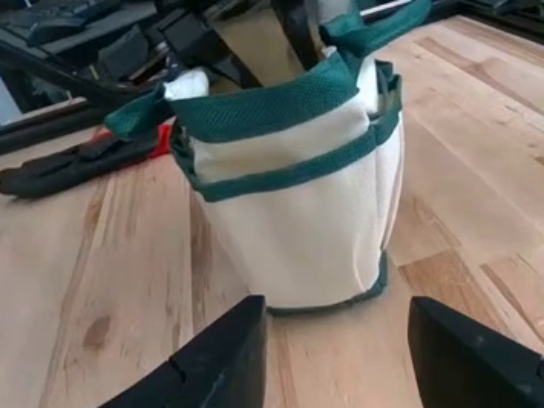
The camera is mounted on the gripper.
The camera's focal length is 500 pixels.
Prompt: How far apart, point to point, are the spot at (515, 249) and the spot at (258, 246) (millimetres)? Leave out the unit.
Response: 158

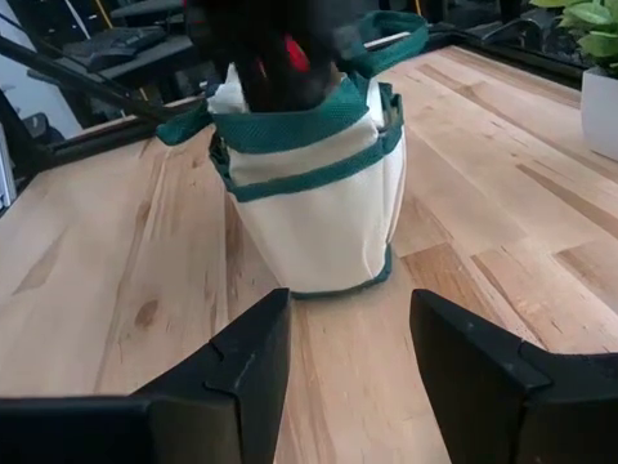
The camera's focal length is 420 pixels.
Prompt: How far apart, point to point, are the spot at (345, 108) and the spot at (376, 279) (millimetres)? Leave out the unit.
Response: 126

